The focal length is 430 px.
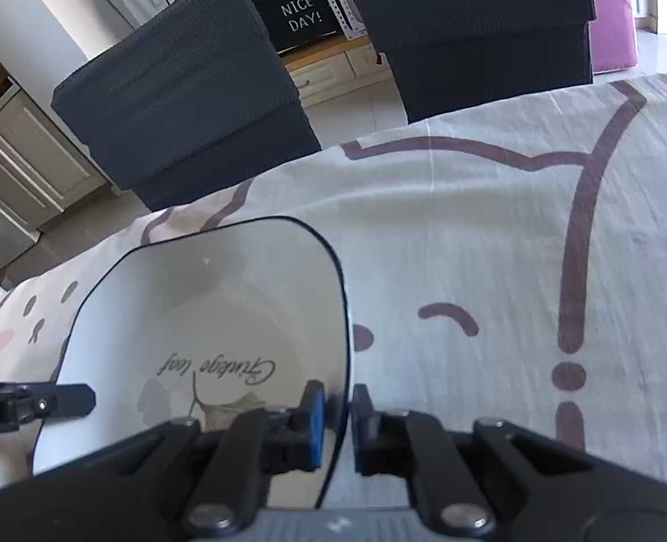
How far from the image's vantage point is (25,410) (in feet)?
0.539

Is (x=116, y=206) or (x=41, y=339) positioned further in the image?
(x=116, y=206)

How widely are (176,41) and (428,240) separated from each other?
613 millimetres

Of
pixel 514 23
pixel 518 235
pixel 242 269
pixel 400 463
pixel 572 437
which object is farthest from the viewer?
pixel 514 23

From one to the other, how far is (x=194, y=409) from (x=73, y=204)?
109.40 inches

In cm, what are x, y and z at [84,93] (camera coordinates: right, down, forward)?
(-45.3, -33.0, 63.5)

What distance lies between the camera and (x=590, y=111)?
0.240 meters

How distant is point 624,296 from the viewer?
17.0 cm

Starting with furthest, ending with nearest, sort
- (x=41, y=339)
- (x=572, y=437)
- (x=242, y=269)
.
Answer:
(x=41, y=339) > (x=242, y=269) > (x=572, y=437)

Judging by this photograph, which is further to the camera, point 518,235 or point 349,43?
point 349,43

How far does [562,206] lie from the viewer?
0.694 ft

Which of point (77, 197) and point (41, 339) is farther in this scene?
point (77, 197)

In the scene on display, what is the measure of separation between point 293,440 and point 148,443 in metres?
0.032

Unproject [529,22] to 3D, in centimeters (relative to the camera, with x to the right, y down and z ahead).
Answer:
(34.6, -45.0, 61.1)

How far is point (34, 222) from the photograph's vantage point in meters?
2.409

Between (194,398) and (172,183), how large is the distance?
734 millimetres

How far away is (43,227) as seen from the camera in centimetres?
251.9

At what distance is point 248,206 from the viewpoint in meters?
0.317

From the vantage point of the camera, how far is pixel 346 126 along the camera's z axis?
5.466 ft

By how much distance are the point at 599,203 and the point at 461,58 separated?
2.042 ft

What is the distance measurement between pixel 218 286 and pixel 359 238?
95 mm

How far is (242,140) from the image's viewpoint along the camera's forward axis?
2.566 ft

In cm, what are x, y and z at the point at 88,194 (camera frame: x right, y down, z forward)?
(-152.2, -49.3, 231.7)
